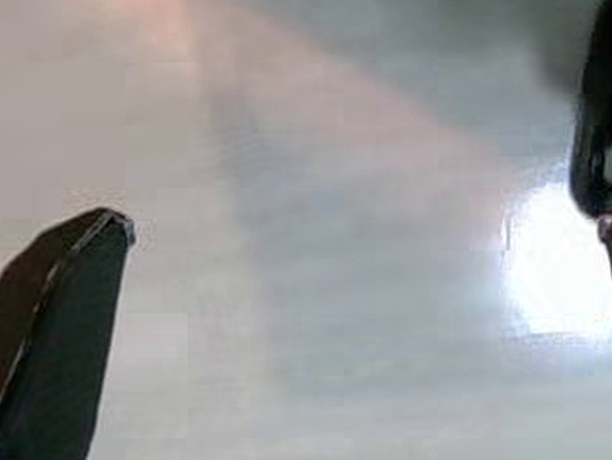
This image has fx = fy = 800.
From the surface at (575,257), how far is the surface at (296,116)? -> Best guess: 257 mm.
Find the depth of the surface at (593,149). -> Estimated at 594 mm.
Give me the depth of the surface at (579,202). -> Estimated at 634 mm.
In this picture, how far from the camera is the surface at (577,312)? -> Roughly 662 mm.
